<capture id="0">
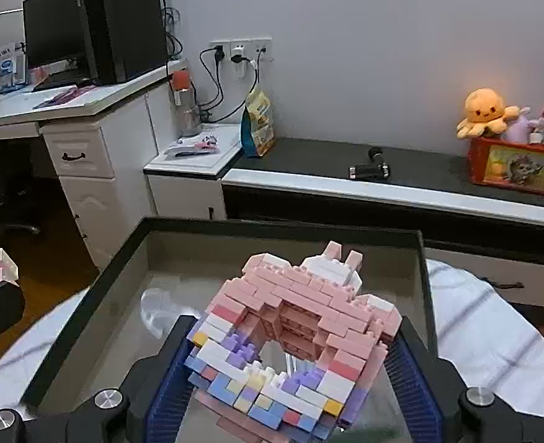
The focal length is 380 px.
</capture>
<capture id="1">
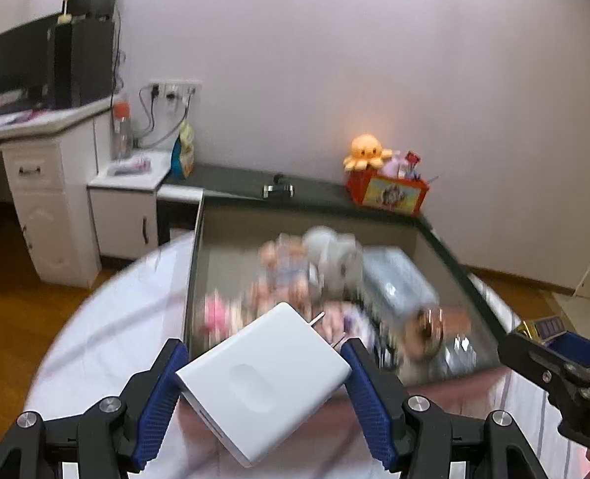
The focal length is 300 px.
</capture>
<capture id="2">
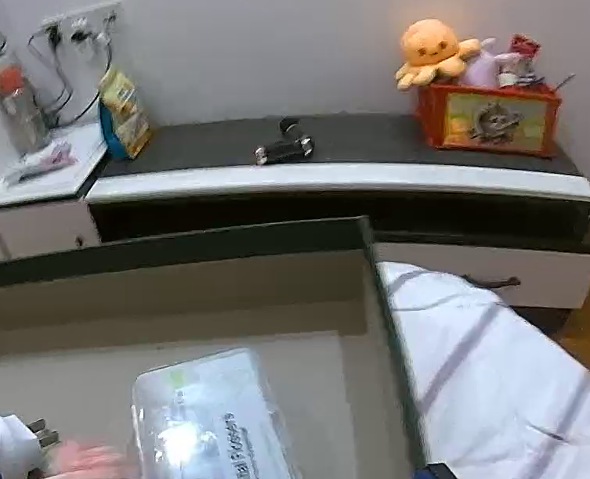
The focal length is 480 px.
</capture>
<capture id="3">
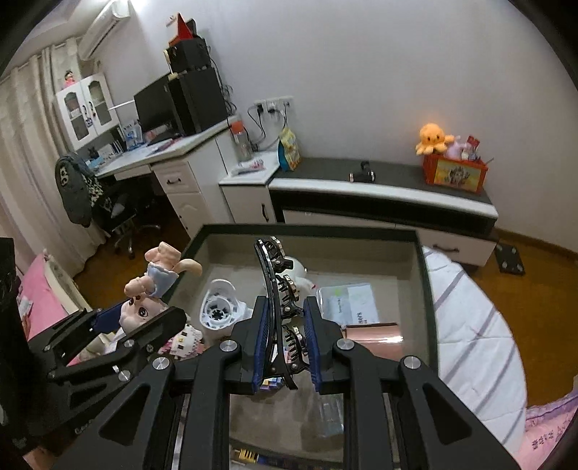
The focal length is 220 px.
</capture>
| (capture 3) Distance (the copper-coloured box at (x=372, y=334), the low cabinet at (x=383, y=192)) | 896 mm. |
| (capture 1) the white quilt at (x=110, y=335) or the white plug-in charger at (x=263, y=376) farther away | The white quilt. |
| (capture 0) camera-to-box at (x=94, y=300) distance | 304 mm. |
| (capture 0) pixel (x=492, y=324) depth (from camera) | 293 mm. |
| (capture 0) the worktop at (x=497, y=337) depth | 280 mm. |
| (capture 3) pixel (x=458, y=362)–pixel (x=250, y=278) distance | 268 mm. |
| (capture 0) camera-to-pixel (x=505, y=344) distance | 273 mm. |
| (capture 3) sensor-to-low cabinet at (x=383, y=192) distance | 902 mm. |
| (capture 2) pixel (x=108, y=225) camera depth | 1117 mm. |
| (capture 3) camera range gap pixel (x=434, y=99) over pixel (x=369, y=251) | 488 mm. |
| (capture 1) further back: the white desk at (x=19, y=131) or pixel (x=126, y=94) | Pixel (x=126, y=94). |
